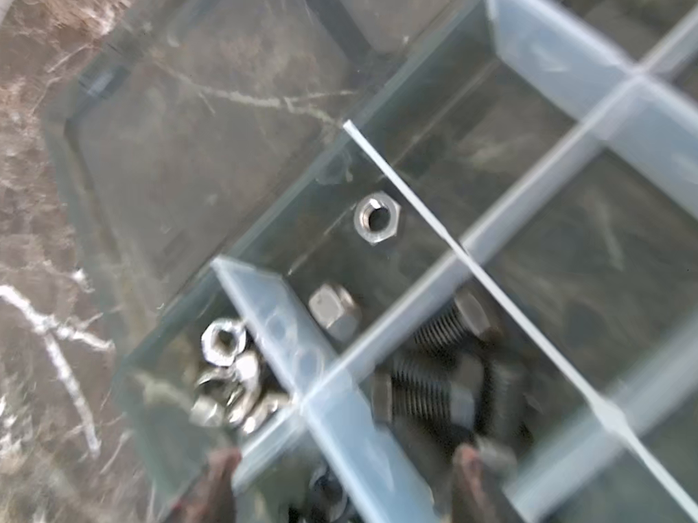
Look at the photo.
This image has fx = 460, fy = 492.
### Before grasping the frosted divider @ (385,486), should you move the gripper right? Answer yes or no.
yes

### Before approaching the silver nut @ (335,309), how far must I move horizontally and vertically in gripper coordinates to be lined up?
0.3 cm left, 3.6 cm down

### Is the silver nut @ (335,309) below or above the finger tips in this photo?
above

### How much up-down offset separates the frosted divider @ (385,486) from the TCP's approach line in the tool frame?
5.9 cm down

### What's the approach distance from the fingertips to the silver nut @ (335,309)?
10.3 cm

